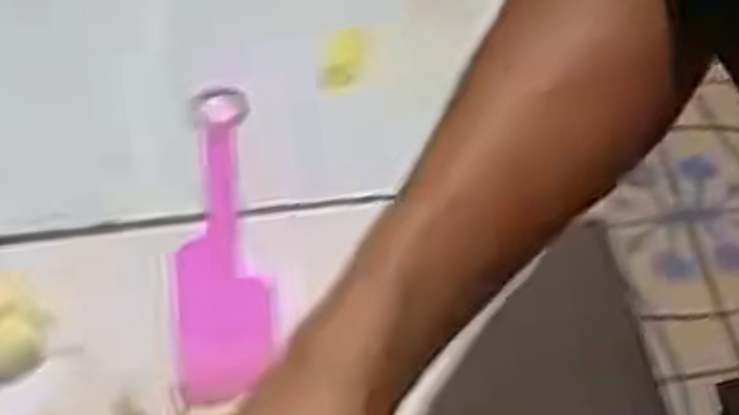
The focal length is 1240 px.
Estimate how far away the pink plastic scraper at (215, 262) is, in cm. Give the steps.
Opposite edges: (211, 88), (231, 402)
True span: about 15.1 cm
Span in the image = sqrt((231 - 211)^2 + (402 - 88)^2) = 315 px
Depth = focal length * true span / span in the image = 1240 * 15.1 / 315 = 59.4 cm
